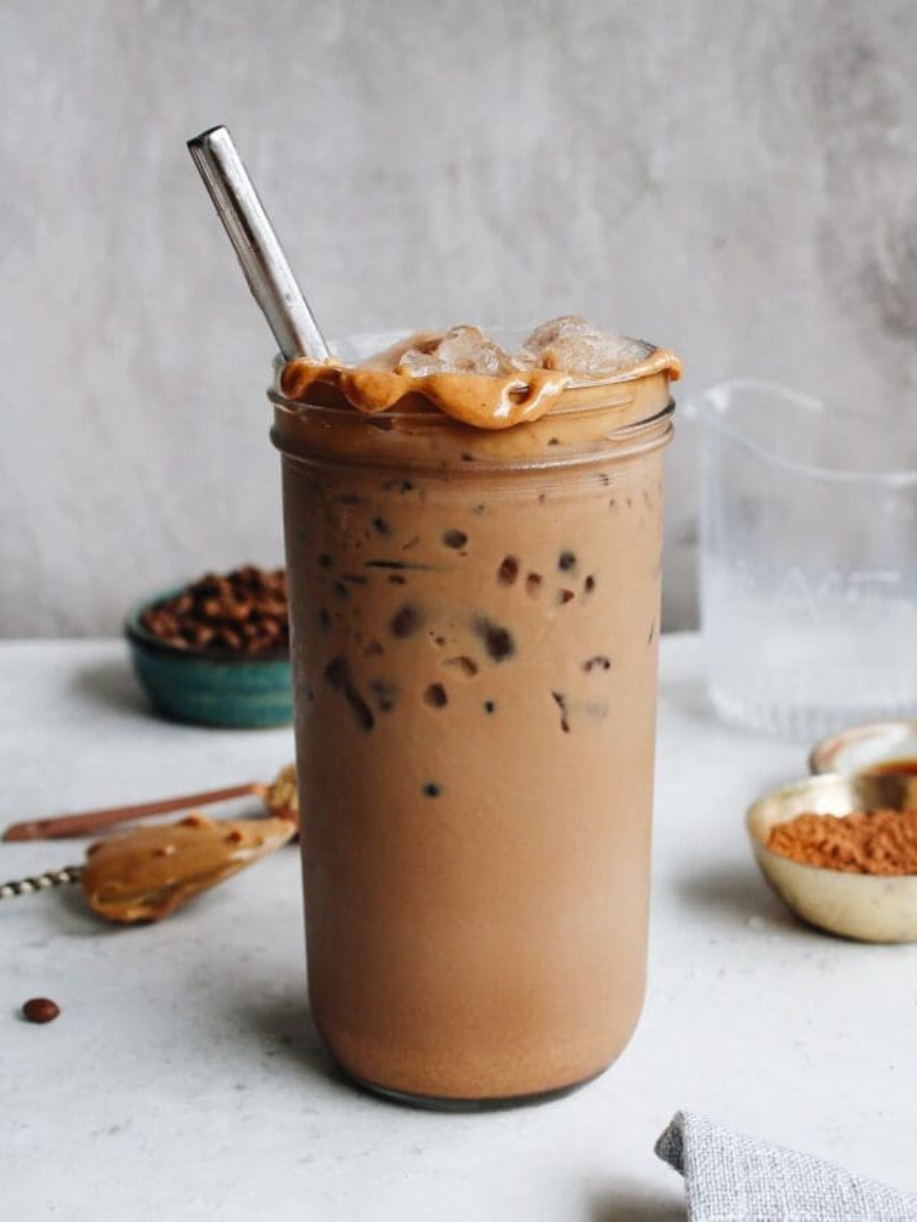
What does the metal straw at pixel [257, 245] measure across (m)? 0.009m
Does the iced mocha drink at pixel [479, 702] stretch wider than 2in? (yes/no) Yes
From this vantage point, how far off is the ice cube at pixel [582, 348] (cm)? 54.9cm
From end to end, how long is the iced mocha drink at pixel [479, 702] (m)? 0.169m
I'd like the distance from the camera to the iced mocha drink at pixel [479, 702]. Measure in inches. 21.5in
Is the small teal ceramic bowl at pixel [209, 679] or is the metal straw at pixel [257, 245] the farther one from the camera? The small teal ceramic bowl
